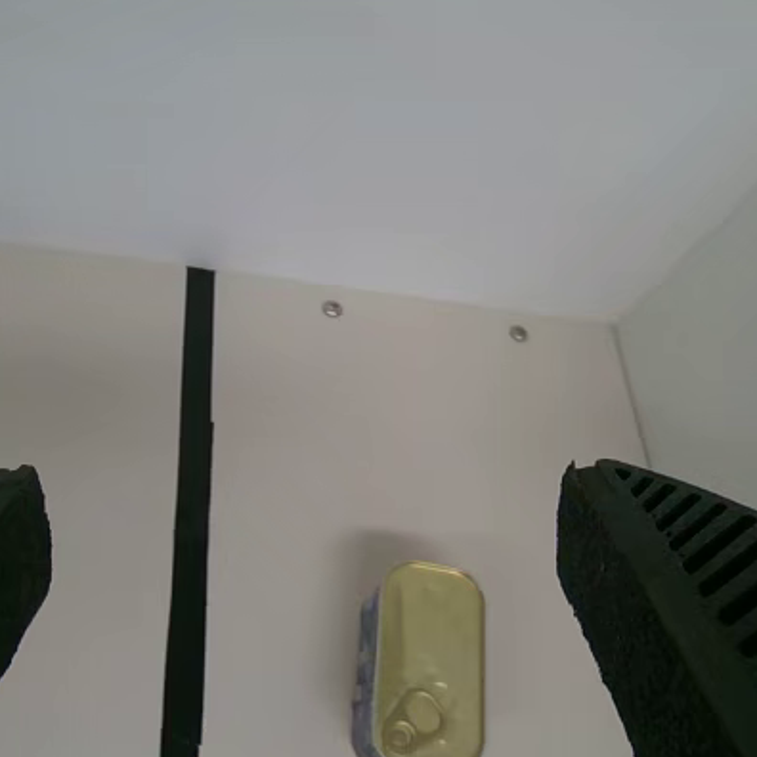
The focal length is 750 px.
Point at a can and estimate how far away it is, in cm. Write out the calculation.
Position in the image: (417, 706)
Endpoints: (358, 668), (482, 668)
Apparent size = 482 − 358 = 124 px
Actual size ≈ 6.2 cm
Depth = focal length × actual size / apparent size = 750 × 6.2 / 124 = 37.5 cm
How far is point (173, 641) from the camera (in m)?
0.383
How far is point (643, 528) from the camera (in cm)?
9.5
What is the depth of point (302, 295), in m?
0.510
